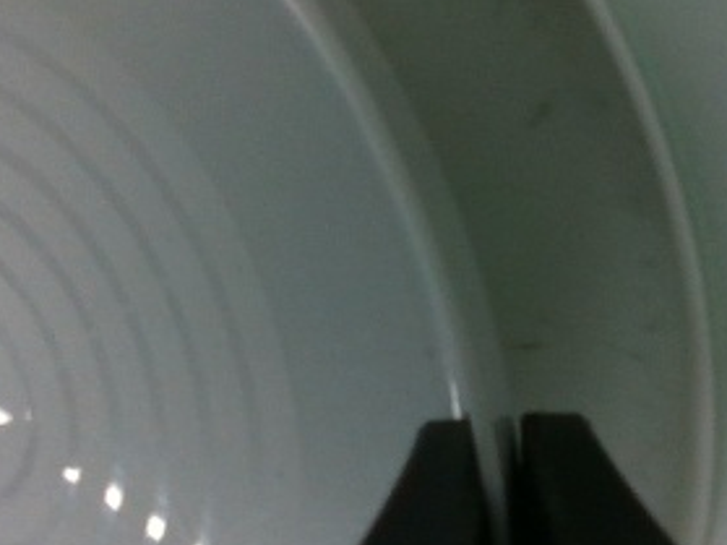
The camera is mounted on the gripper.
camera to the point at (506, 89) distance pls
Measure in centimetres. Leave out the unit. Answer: 15.5
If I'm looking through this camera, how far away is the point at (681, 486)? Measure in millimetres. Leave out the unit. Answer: 158
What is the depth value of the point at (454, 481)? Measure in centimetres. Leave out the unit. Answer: 10.9
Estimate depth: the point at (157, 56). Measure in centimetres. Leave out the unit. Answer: 14.9
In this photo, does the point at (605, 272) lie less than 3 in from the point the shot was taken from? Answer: no
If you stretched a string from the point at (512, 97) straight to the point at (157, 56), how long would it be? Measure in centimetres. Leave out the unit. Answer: 4.6
